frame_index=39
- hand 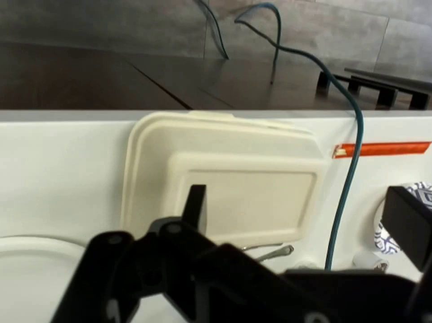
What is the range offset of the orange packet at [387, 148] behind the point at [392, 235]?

35.9 centimetres

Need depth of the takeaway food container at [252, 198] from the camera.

33.9 centimetres

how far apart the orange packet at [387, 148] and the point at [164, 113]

37.2 centimetres

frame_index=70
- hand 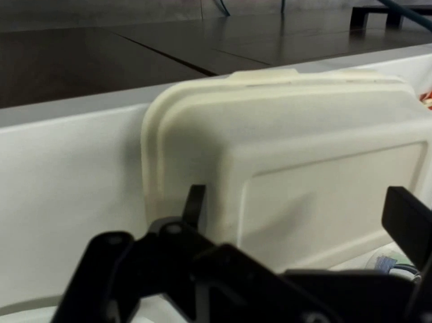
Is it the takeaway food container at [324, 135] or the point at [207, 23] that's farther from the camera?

the point at [207, 23]

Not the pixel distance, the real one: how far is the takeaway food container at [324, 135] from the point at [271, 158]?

3.9 centimetres

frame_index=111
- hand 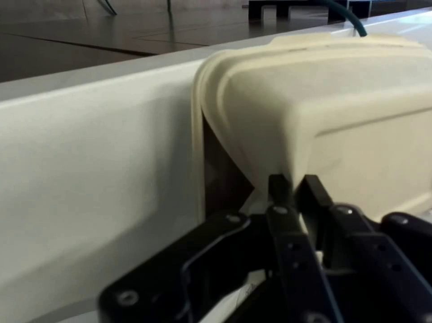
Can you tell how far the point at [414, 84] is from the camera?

18.5 centimetres

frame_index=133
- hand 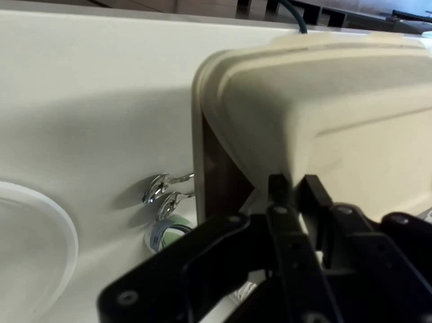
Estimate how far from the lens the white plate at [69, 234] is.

32.6 centimetres

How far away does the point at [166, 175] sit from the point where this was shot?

39.6 centimetres

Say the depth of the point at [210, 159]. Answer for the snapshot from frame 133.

20.3 centimetres

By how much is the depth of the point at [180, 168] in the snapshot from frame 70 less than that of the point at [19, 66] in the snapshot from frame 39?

43.9 centimetres

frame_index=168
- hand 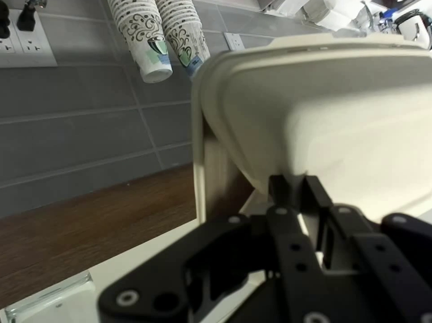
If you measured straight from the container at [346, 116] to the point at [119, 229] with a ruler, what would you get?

20.6 centimetres

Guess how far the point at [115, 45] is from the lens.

74.6 centimetres

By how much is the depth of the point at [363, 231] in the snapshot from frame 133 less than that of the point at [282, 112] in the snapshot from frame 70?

8.4 centimetres

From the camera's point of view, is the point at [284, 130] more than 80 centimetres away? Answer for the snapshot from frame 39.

no

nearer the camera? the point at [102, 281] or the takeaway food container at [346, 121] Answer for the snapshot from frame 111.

the takeaway food container at [346, 121]

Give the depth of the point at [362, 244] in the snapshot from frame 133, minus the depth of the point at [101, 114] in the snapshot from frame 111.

-7.8 centimetres

